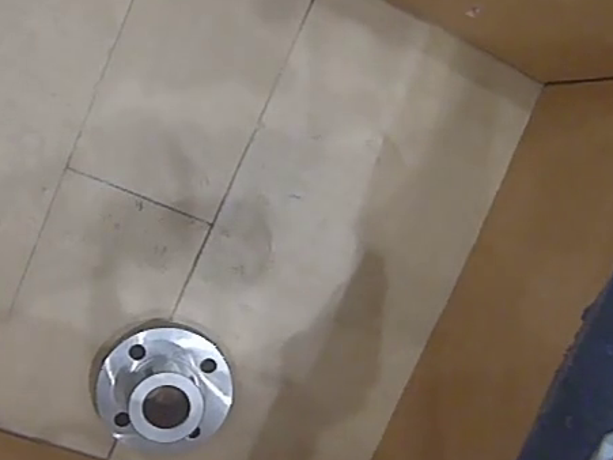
<question>Suppose someone pokes the metal bushing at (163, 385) so it slides right in the picture; does it go toward the centre or away from the centre of the frame?</question>
<answer>toward the centre</answer>
<question>If the robot turns its camera a little to the right, does the metal bushing move toward the middle of the view?</question>
<answer>no</answer>
